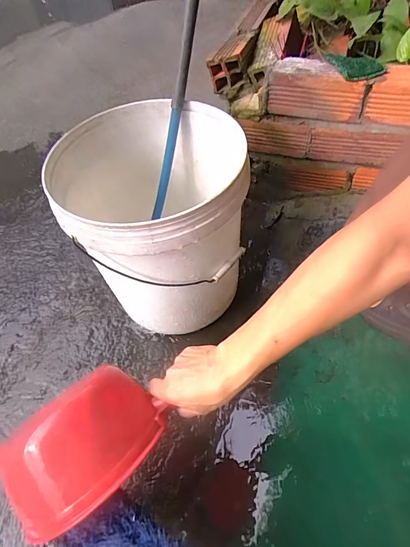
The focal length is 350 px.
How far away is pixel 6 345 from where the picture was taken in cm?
72.6

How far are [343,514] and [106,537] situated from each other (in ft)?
1.007

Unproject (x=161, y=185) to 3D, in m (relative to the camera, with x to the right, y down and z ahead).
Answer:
(-0.089, -0.179, 0.704)

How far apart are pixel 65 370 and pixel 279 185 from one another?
2.089 feet

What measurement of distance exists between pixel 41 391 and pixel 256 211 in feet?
2.077

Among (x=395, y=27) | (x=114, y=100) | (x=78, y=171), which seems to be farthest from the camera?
(x=114, y=100)

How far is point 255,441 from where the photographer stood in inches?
21.66

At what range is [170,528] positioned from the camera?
0.511 metres

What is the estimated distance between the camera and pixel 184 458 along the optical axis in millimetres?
576

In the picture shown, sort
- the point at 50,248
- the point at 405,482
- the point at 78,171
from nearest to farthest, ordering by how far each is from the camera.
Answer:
the point at 405,482
the point at 78,171
the point at 50,248

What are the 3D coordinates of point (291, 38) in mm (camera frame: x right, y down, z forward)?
(191, -520, 767)

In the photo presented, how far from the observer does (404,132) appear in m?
0.656

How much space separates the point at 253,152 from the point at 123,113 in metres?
0.337

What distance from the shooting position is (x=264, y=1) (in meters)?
0.860

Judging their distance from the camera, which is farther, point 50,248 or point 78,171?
point 50,248

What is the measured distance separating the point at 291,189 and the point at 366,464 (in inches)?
23.43

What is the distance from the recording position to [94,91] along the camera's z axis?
1221 millimetres

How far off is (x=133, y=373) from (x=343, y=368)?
1.253 ft

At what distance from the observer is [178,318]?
0.639 m

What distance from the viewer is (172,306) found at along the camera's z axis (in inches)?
23.55

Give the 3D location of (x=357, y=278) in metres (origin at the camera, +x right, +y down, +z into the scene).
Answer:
(0.136, 0.005, 0.309)

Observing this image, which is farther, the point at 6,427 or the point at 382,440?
the point at 6,427
